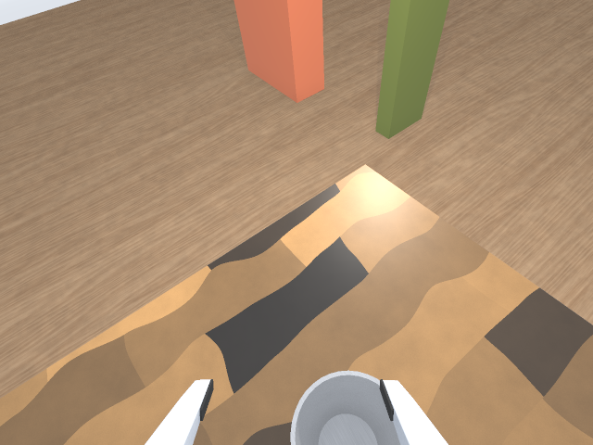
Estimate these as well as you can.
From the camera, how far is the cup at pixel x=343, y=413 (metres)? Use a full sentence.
Measured from the camera, the cup at pixel x=343, y=413 is 0.294 metres away.
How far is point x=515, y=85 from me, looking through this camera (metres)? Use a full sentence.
Relative to the camera, point x=515, y=85 sits at a depth of 1.878 metres.
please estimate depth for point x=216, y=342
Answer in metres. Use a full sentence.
The distance between the lens and point x=216, y=342 is 0.349 metres.
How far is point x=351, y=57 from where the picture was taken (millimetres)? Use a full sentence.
Point x=351, y=57 is at a depth of 2236 millimetres.
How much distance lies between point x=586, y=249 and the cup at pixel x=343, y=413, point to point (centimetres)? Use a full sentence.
The straight-line distance between point x=586, y=249 and the cup at pixel x=343, y=413 is 138.0 centimetres.
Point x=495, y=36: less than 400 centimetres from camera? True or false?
True.
